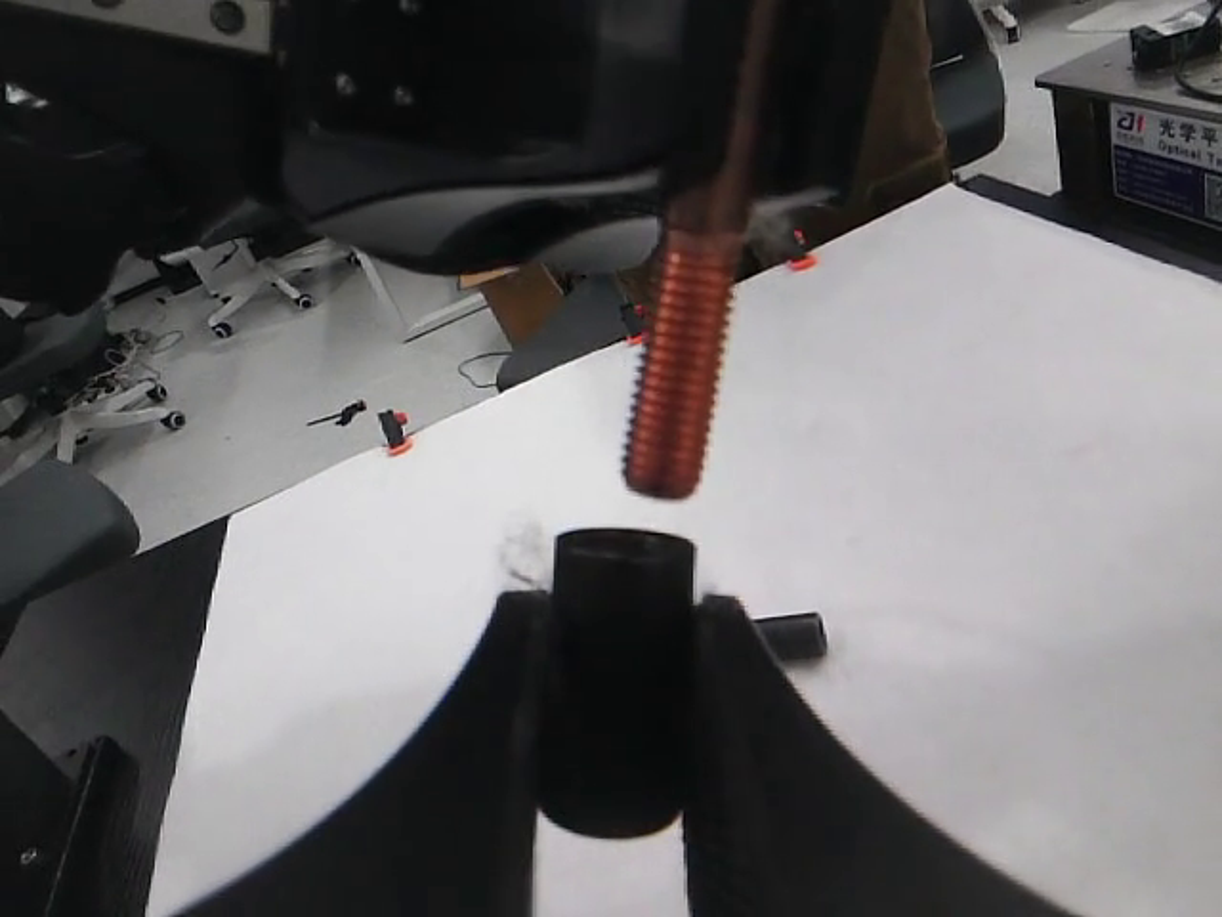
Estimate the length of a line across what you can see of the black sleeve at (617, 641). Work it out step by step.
Real size ≈ 3.6 cm
Edges: (612, 839), (620, 530)
Size in the image = √((620 − 612)² + (839 − 530)²) = 309 px
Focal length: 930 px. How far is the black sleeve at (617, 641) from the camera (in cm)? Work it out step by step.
Depth = focal length × real size ÷ size in the image = 930 × 3.6 ÷ 309 = 10.8 cm
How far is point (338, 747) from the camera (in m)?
0.443
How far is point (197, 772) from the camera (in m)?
0.464
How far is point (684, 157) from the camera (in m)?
0.084
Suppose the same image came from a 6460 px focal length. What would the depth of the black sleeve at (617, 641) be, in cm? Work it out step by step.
Depth = focal length × real size ÷ size in the image = 6460 × 3.6 ÷ 309 = 75.3 cm
